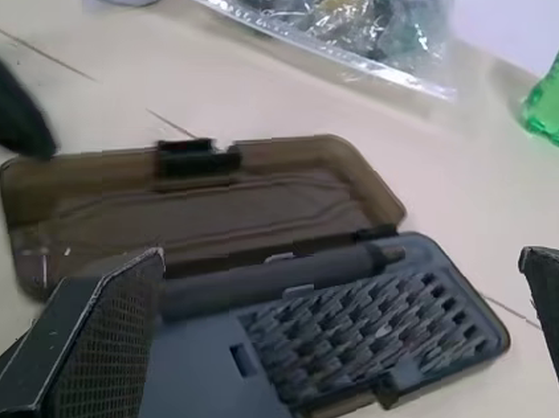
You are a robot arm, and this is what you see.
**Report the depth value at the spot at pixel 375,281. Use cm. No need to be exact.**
Roughly 26 centimeters

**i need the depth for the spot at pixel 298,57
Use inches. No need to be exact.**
Roughly 18 inches

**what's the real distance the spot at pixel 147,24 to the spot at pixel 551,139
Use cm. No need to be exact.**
Roughly 37 centimeters

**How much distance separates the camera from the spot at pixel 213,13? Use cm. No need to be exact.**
Roughly 48 centimeters

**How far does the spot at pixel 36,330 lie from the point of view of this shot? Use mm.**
Roughly 66 millimeters

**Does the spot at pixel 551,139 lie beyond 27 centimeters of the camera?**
Yes

